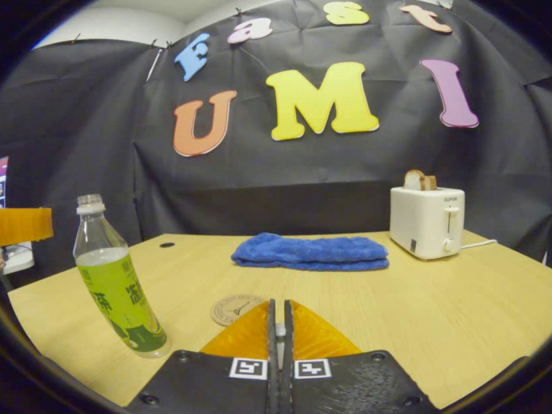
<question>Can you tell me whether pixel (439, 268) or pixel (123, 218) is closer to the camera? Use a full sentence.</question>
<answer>Weighing pixel (439, 268) against pixel (123, 218) for camera distance, the nearer is pixel (439, 268).</answer>
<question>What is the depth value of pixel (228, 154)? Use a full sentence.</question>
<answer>Pixel (228, 154) lies at roughly 751 mm from the camera.</answer>
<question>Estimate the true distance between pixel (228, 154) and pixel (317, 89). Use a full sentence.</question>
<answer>Pixel (228, 154) and pixel (317, 89) are 416 mm apart.</answer>
